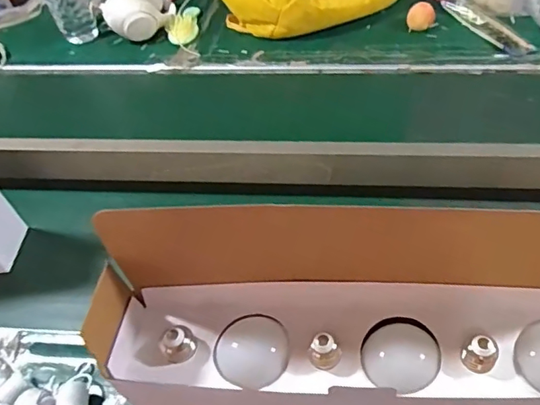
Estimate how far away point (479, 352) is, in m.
0.361
